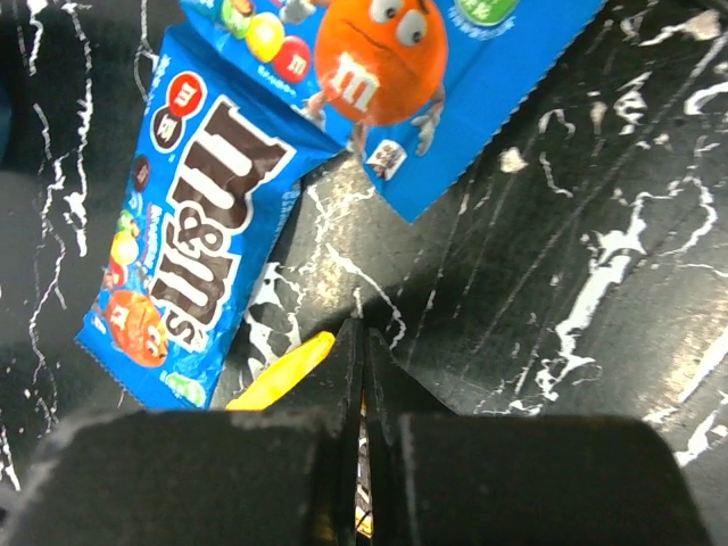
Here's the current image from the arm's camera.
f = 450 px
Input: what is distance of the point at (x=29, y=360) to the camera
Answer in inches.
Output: Estimated at 8.6 inches.
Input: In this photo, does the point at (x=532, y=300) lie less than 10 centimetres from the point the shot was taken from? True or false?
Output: False
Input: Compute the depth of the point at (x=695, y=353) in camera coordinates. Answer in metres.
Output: The point at (x=695, y=353) sits about 0.121 metres away.
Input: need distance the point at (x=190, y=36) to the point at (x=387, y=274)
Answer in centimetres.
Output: Close to 9.0 centimetres.
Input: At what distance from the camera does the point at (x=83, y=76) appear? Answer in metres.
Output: It's 0.156 metres away.
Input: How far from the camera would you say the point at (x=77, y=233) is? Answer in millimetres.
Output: 181 millimetres or so.
